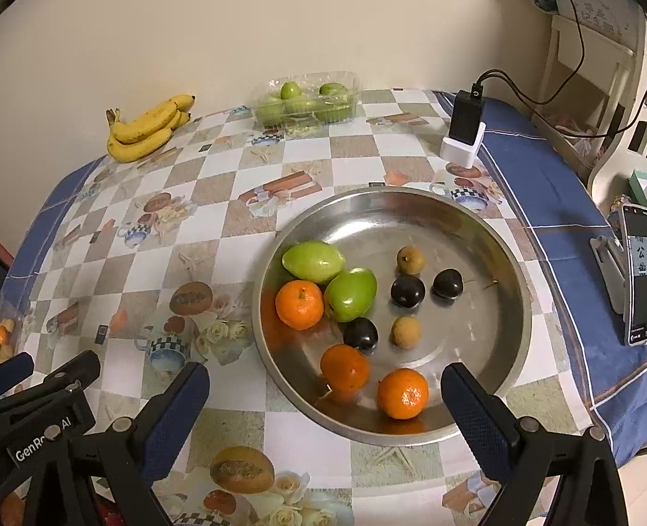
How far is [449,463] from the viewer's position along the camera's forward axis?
15.2cm

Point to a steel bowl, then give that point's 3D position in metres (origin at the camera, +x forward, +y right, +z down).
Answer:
(499, 263), at (0.226, 0.164, -0.002)

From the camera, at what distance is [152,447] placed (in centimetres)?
5.5

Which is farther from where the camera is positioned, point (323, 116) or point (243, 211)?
point (323, 116)

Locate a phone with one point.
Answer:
(640, 275)

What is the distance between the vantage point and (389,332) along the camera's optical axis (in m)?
0.227

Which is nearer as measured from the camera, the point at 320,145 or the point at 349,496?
the point at 349,496

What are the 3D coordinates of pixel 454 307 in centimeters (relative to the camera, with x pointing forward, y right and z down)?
(23.2, 11.8, 3.8)

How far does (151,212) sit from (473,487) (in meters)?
0.496

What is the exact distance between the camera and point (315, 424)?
0.622 ft

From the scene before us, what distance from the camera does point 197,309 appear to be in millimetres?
260

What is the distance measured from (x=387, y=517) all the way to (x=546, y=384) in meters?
0.177

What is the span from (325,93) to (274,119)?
0.115 meters

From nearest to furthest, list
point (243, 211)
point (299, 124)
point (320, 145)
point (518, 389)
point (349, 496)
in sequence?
point (349, 496), point (518, 389), point (243, 211), point (320, 145), point (299, 124)

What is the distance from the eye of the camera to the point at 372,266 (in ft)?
0.870

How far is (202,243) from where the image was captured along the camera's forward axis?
0.310m

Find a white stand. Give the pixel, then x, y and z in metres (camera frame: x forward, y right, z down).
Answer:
[458,152], at (0.332, 0.183, -0.154)

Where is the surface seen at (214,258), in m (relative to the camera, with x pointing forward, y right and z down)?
(0.295, -0.120, -0.006)

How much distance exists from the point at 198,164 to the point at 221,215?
0.151 metres

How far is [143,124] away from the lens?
443 millimetres
